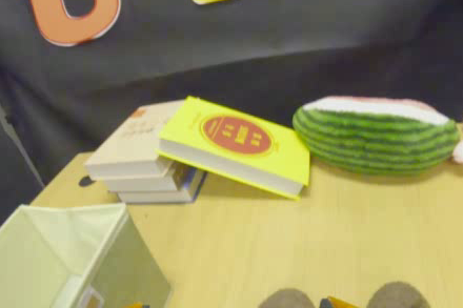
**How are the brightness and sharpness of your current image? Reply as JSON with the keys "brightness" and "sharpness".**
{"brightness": "bright, with some pale areas washed out", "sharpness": "slightly soft, but objects are easy to make out"}

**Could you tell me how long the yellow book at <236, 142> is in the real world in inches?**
At full length, the yellow book at <236, 142> measures close to 10.7 inches.

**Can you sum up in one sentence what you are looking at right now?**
I see a light wooden table with a stack of pale books, a bright yellow book leaning on it, a striped green watermelon-like object and a pale open box, all in front of a dark cloth.

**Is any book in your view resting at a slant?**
Yes, one book is leaning at a slant against a stack.

